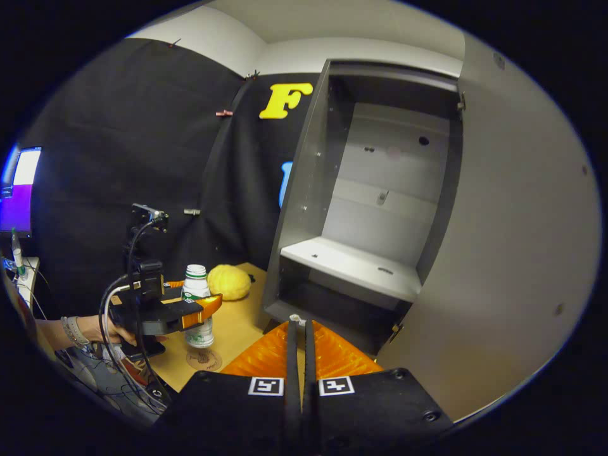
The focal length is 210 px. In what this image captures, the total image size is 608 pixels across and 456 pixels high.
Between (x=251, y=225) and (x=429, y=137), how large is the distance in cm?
96.8

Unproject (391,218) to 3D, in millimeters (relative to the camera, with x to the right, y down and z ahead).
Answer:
(284, -37, 619)

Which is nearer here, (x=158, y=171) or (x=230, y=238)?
(x=158, y=171)

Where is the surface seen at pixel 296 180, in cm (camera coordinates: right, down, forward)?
(-1.8, -12.7, 46.2)

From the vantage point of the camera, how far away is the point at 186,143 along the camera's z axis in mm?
904

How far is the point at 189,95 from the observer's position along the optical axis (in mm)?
835

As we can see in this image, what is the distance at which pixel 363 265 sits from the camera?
47.8cm

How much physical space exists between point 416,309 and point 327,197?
46.9cm

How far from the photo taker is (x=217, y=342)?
1.398 feet

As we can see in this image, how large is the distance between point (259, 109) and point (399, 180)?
3.375 ft

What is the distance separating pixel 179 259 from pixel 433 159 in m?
1.35

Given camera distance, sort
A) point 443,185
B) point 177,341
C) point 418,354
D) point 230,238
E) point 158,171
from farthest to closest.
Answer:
point 230,238
point 158,171
point 443,185
point 177,341
point 418,354

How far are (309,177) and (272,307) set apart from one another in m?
0.41

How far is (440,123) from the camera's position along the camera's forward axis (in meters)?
0.54

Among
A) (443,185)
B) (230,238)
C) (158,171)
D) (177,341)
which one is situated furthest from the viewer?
(230,238)

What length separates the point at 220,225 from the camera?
1.13m

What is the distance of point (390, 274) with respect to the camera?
45.4 cm

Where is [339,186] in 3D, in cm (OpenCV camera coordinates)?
(12.6, -16.5, 69.1)

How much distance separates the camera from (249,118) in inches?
43.73

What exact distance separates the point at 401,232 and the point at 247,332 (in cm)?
59.1

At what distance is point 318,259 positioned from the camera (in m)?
0.45

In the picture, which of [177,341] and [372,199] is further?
[372,199]

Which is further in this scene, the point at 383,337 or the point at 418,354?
the point at 383,337
